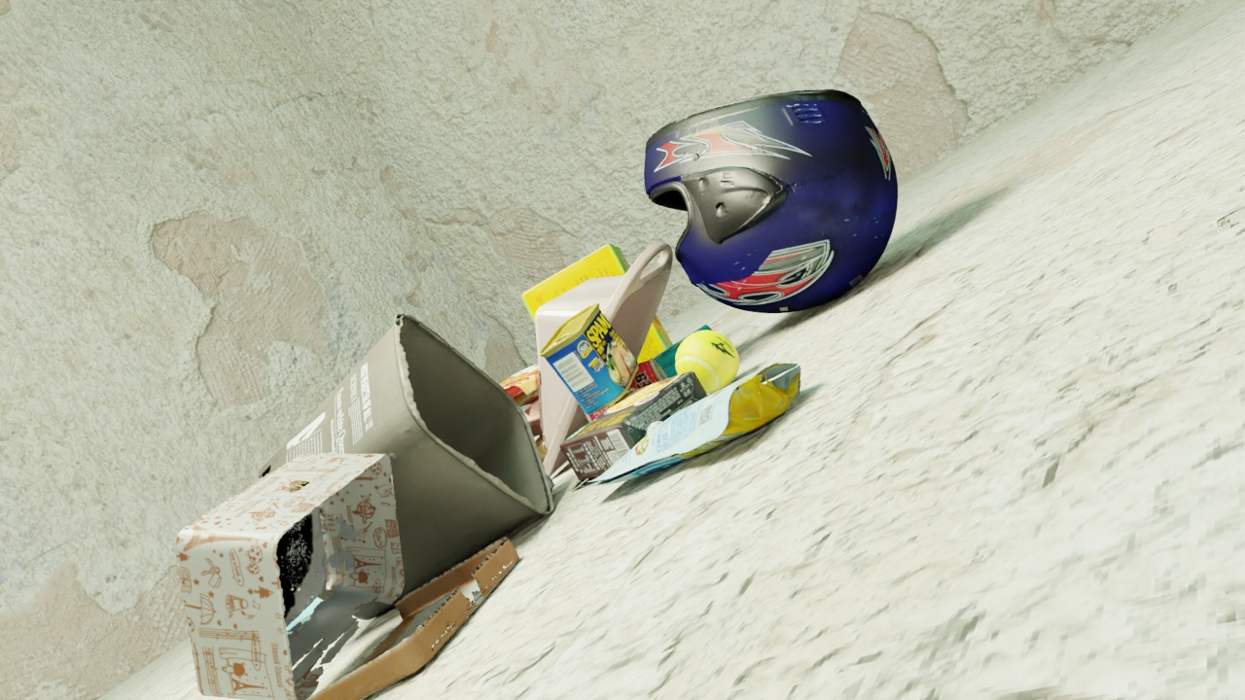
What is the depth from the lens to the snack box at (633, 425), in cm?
86.7
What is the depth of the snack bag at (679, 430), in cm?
70.0
